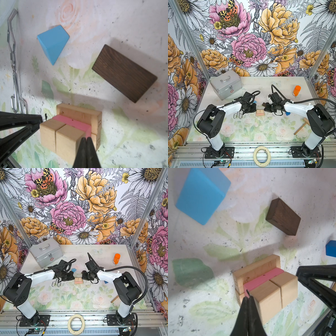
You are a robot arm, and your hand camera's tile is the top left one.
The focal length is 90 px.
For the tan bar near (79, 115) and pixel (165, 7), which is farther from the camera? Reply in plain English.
The tan bar near (79, 115) lies farther out.
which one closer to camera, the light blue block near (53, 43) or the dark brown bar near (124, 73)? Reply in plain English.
The closer one is the dark brown bar.
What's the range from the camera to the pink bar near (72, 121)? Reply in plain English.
I'd estimate 12.8 cm.
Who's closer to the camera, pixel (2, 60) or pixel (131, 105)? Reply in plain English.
Pixel (131, 105), it seems.
